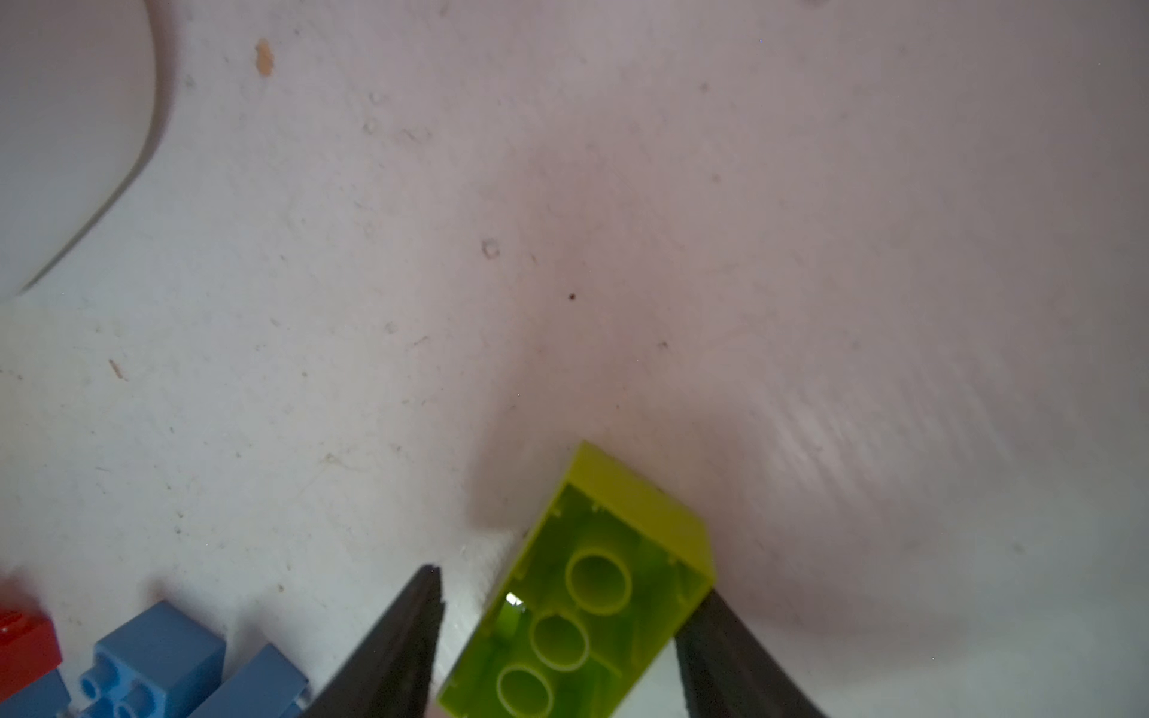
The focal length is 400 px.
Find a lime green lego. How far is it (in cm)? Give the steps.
Position in the image: (608, 581)
Endpoints: (510, 572), (655, 656)
Size in pixels = sqrt((655 - 510)**2 + (656 - 572)**2) = 168 px
True size ~ 3.2 cm
Depth = focal length * true size / size in pixels = 400 * 3.2 / 168 = 7.6 cm
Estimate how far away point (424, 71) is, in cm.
9.3
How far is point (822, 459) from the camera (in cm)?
8.5
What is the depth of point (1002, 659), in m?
0.083
